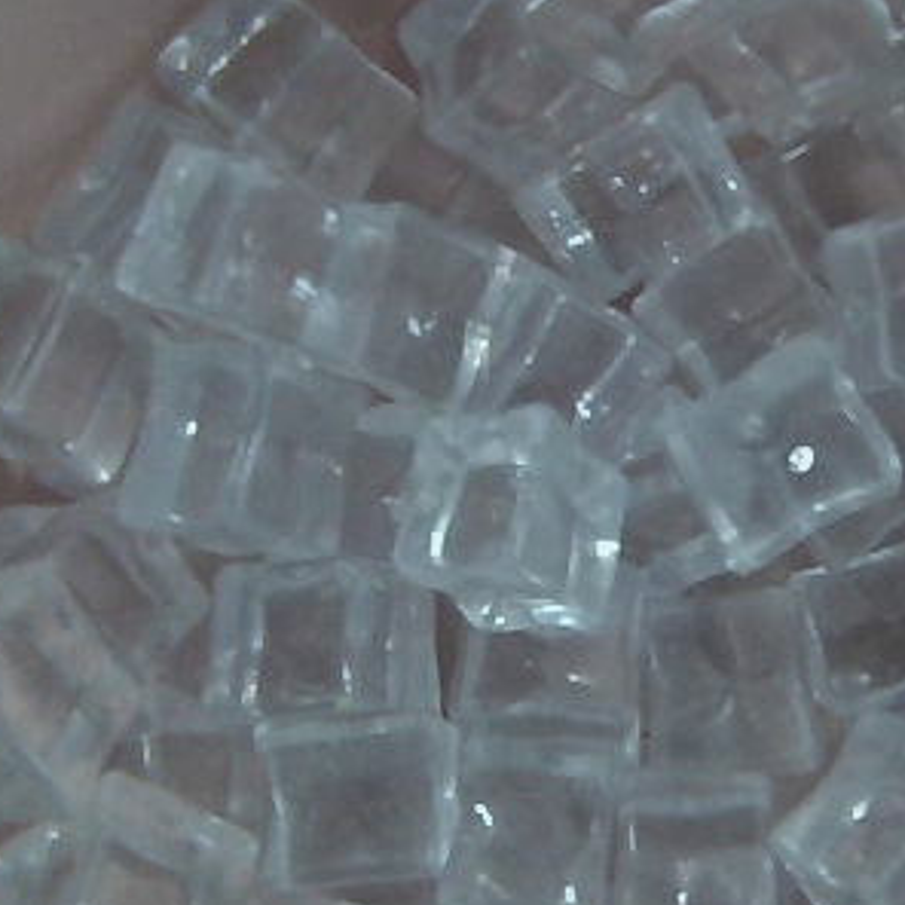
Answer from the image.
The true width of the ice near <258, 65> is 0.8 inches.
In the real world, the longest dimension of the ice near <258, 65> is about 1.2 inches.
Along the camera's viewing axis, the ice near <258, 65> is 7.3 inches out.
